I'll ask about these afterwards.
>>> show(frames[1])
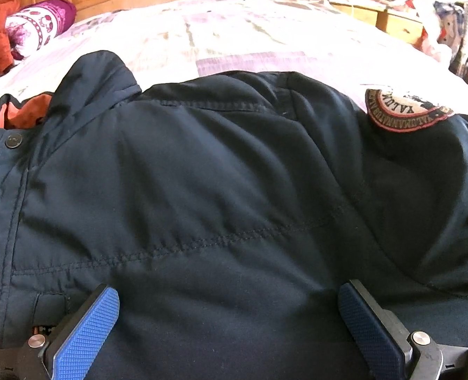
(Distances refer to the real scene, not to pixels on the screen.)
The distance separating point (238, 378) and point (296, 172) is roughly 12 cm.
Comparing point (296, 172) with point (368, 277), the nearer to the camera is point (368, 277).
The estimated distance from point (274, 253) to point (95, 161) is 13 cm.
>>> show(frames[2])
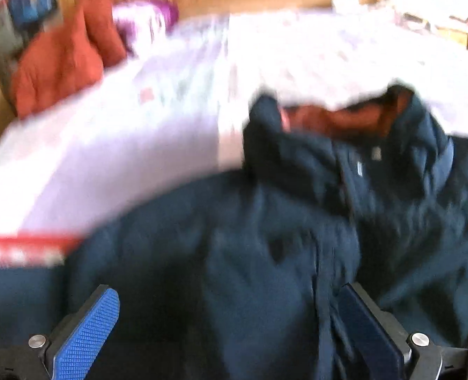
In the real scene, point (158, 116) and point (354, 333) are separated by 34 cm, point to point.
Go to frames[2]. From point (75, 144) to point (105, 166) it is 13 cm.
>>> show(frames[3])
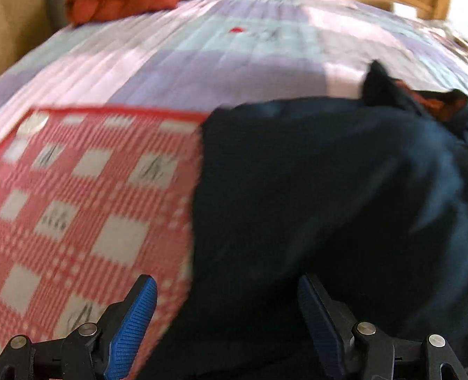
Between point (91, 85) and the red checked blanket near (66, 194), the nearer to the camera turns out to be the red checked blanket near (66, 194).
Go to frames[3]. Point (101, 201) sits 17 cm from the camera.
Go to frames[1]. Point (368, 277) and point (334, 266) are 2 cm apart.
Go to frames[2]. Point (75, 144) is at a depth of 33 cm.
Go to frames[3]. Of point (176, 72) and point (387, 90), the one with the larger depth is point (176, 72).
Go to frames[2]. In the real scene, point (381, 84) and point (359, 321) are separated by 37 cm, point to point.
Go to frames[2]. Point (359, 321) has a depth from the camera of 7 cm.
